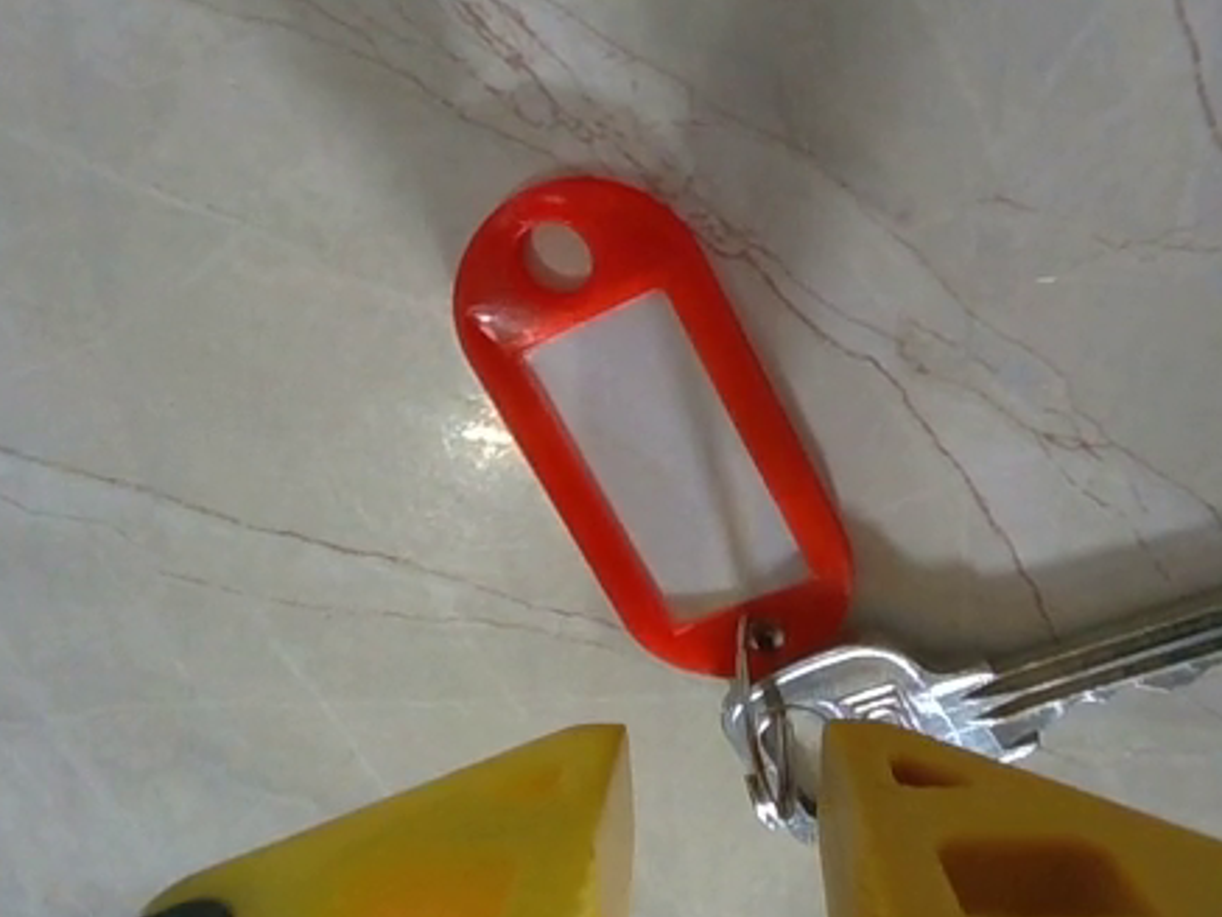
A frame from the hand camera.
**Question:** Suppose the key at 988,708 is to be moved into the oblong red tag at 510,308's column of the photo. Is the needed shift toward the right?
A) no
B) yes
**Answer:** A) no

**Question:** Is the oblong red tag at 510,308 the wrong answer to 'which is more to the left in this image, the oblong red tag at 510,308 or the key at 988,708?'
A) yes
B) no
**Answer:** B) no

